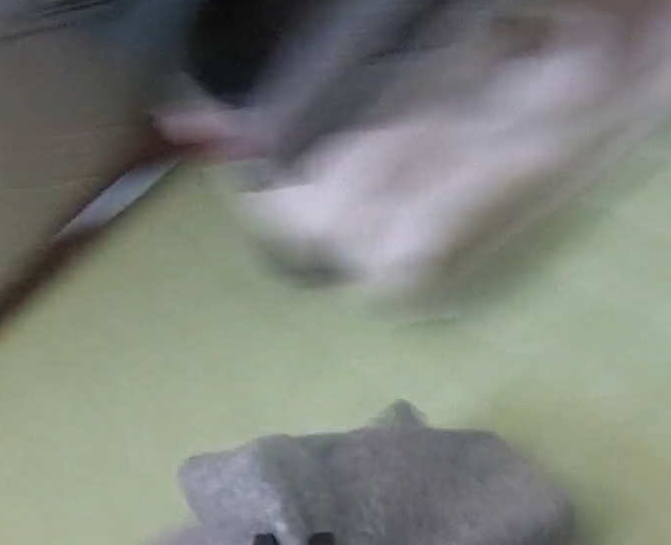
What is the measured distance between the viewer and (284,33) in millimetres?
294

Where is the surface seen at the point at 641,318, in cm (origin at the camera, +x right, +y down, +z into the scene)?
(10.5, 1.3, 23.8)

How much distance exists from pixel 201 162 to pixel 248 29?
243mm

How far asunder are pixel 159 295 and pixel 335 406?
0.594ft

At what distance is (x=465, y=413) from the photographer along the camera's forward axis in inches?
9.81

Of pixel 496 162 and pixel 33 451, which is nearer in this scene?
pixel 496 162

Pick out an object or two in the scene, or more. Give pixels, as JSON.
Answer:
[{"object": "hoodie", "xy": [403, 492]}]

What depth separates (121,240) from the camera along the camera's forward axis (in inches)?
20.39

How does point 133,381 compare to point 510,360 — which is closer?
point 510,360

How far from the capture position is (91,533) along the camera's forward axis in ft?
1.001

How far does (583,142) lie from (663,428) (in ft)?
0.459

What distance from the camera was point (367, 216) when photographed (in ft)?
0.937

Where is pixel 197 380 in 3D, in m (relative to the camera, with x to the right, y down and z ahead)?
(-0.065, 0.051, 0.345)

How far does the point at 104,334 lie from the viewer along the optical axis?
1.415 feet

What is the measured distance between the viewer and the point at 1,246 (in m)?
0.510

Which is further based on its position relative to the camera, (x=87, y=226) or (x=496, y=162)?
(x=87, y=226)

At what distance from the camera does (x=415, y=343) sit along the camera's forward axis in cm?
28.6

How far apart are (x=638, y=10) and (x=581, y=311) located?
16.4cm
